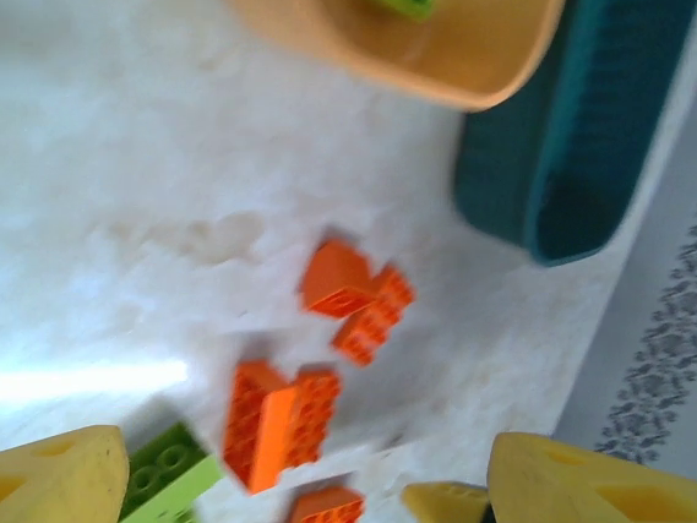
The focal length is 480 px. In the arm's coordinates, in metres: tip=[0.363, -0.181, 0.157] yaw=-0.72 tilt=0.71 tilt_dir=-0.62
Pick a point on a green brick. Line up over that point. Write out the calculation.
Green brick: pixel (173, 469)
Going straight down, the gripper lands at: (81, 260)
Offset right in the picture ~ 0.018 m
Offset up in the picture ~ -0.105 m
Picture right, in the arm's axes = (cos(yaw), sin(yaw)) = (cos(-0.72), sin(-0.72)) = (0.752, -0.659)
Picture up, in the arm's axes = (-sin(yaw), cos(yaw)) = (0.659, 0.752)
Move = offset right * picture right + offset up * picture up = 0.018 * (0.752, -0.659) + (-0.105) * (0.659, 0.752) = (-0.056, -0.091) m
Target = tip + move = (0.363, -0.181) + (-0.056, -0.091) = (0.307, -0.272) m
Length of the move = sqrt((-0.056)**2 + (-0.091)**2) = 0.107 m
Lined up before the move (within 0.02 m)? 0.107 >= 0.02, so no
